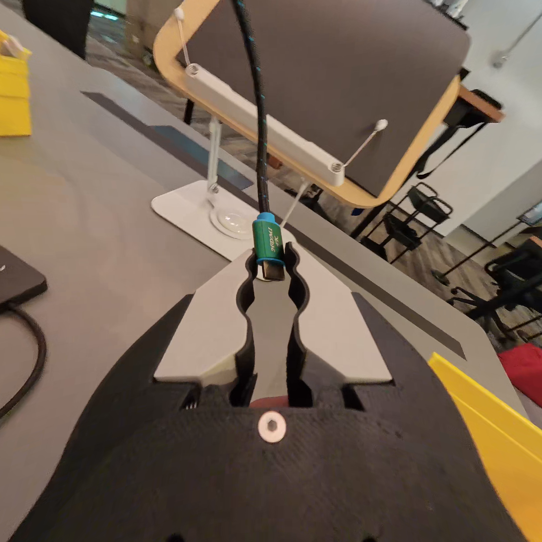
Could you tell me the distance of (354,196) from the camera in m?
0.27

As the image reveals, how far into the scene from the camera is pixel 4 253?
0.656 feet

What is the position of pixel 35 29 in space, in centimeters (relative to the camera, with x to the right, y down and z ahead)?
(-61.4, -63.1, 59.3)

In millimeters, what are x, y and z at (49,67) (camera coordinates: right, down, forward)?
(-474, -435, 486)

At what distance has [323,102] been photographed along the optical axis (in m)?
0.27

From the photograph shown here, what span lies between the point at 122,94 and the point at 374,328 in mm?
773

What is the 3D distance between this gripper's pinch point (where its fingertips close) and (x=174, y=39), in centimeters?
30.7

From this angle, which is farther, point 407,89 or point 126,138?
point 126,138

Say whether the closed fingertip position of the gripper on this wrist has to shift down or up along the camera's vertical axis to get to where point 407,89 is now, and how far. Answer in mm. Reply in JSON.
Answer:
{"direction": "up", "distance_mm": 212}

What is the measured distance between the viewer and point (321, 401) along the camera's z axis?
5.8cm

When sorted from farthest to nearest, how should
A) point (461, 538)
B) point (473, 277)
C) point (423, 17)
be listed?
point (473, 277)
point (423, 17)
point (461, 538)

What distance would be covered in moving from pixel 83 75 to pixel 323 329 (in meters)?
0.80

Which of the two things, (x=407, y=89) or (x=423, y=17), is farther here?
(x=423, y=17)

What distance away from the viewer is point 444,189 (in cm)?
374.3

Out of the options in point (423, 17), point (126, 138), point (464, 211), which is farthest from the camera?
point (464, 211)

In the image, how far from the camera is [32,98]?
388 millimetres

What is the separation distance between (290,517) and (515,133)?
197.43 inches

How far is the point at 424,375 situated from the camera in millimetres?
64

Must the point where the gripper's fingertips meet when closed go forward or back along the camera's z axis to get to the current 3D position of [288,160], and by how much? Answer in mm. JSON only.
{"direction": "forward", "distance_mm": 117}

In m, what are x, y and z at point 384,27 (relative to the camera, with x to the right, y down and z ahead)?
(0.148, -0.319, 0.298)

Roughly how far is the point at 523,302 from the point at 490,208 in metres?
2.96

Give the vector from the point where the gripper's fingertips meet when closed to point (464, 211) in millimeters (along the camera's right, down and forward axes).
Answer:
(3254, -986, 3677)

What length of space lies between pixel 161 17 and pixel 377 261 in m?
4.16

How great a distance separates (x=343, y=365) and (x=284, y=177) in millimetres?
2852

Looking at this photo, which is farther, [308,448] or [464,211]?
[464,211]

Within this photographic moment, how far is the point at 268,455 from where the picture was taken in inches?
1.79

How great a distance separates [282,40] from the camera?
0.899 feet
